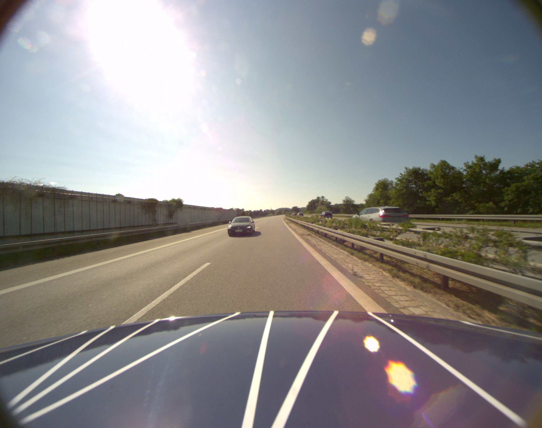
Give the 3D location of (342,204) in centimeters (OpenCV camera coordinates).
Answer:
(2718, -466, 7300)

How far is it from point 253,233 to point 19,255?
12.1 meters

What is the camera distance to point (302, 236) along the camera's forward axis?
544 inches

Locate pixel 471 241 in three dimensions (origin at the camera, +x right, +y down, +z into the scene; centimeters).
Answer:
(391, 50, 373)

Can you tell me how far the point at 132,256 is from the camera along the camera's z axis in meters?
8.16

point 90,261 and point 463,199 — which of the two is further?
point 463,199

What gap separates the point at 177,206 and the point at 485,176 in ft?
167

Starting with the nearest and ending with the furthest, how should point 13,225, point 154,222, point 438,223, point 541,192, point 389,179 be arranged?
1. point 438,223
2. point 13,225
3. point 154,222
4. point 541,192
5. point 389,179

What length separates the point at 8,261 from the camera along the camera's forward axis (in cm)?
694

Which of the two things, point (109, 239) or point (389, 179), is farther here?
point (389, 179)

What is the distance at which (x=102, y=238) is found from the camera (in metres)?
9.92

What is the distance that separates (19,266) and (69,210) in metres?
4.57

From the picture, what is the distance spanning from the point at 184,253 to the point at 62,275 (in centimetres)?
375

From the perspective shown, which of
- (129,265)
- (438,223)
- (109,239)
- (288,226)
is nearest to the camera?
(129,265)

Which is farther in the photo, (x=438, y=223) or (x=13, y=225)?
(x=13, y=225)

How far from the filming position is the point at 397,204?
4554cm

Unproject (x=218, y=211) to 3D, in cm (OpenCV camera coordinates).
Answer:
(-1066, -97, 3794)

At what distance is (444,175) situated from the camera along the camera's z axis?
39.1 m

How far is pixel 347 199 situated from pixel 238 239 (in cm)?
6582

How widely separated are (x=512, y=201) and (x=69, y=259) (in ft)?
169

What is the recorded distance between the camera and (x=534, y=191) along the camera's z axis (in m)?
28.8

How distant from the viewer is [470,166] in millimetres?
35245

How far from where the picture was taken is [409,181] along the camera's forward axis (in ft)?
148
